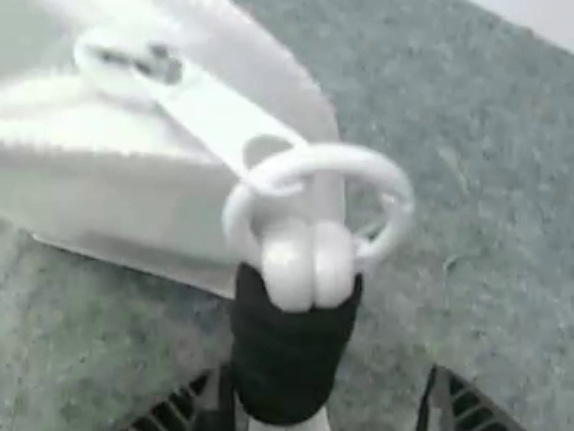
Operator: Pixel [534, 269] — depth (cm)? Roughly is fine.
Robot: I'd estimate 31 cm.
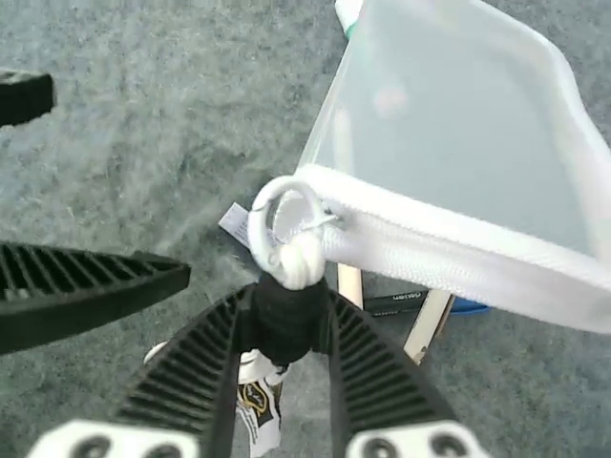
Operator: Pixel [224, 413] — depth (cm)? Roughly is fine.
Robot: I'd estimate 9 cm.
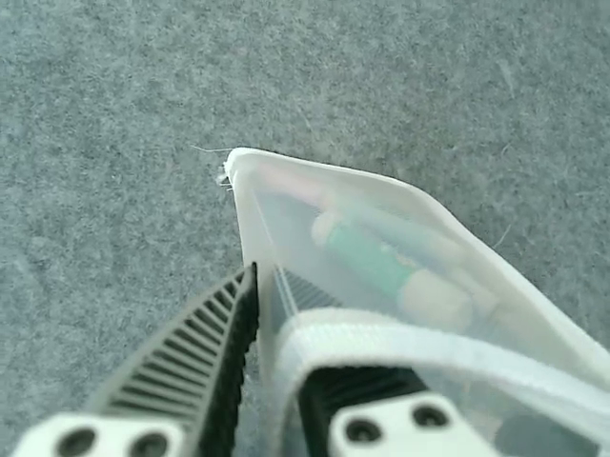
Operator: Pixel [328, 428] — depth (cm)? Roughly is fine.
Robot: I'd estimate 8 cm.
